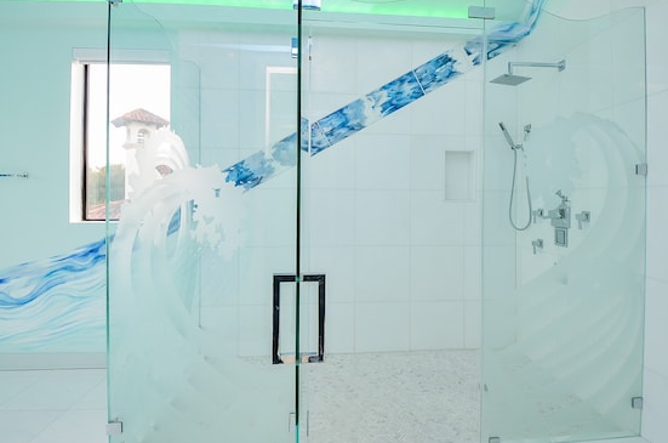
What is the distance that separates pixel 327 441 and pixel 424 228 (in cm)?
155

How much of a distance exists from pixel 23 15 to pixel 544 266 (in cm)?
321

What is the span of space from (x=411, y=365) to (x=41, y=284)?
94.6 inches

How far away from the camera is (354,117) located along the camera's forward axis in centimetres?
288

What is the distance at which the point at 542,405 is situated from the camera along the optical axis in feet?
5.95

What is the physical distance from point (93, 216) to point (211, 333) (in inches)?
72.7

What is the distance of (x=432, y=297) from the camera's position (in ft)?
9.78

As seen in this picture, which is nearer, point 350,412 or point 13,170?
point 350,412

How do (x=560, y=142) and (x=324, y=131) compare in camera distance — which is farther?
(x=324, y=131)

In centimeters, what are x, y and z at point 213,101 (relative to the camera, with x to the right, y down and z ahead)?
(-42, -42, 156)

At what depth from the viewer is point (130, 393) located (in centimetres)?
163

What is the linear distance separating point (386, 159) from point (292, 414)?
5.85 ft

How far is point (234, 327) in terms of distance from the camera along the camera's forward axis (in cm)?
156

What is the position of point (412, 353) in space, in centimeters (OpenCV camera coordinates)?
(52, 88, 294)

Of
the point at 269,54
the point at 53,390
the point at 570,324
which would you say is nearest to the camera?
the point at 269,54

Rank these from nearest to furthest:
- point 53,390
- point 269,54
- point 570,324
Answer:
point 269,54 < point 570,324 < point 53,390

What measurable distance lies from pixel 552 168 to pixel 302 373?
4.41 feet

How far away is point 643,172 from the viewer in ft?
5.89

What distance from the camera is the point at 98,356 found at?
113 inches

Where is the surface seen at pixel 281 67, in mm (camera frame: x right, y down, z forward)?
(-181, -535, 1544)

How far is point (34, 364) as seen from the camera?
9.39 ft

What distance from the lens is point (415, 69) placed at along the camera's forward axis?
2890mm

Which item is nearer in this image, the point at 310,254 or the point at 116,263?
the point at 116,263
